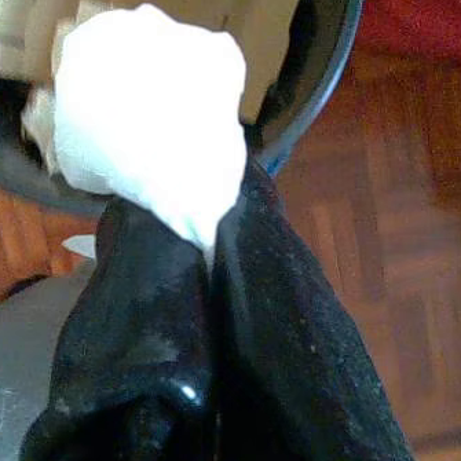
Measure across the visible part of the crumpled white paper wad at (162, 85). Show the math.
True span ≈ 2.5 cm
Opposite edges: (111, 195), (192, 24)
Span in pixels = √((192 - 111)² + (195 - 24)²) = 189 px
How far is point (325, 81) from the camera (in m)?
0.345
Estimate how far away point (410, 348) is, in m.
0.699
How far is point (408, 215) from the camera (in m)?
0.671
